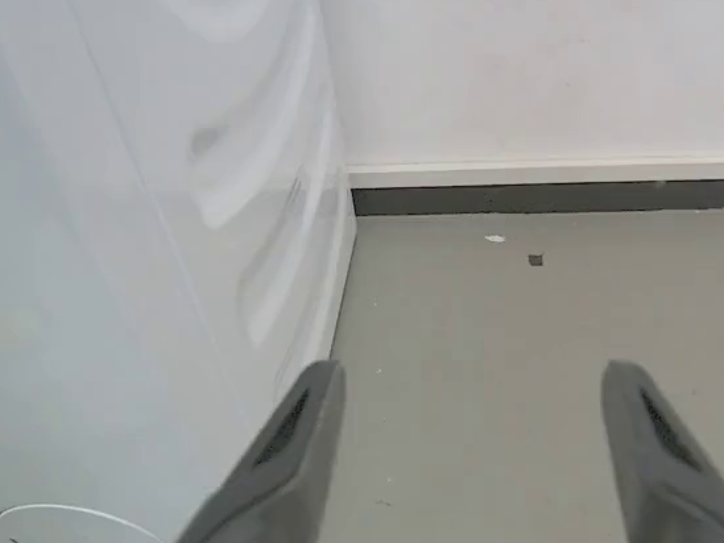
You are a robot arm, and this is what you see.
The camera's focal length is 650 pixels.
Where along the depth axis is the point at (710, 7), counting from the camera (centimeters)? about 65 cm
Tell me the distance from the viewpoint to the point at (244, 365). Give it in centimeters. about 42 cm
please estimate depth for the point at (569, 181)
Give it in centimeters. about 78 cm
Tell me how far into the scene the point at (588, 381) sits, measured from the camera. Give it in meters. about 0.60 m
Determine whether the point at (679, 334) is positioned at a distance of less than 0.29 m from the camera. nope
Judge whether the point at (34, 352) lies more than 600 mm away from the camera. nope
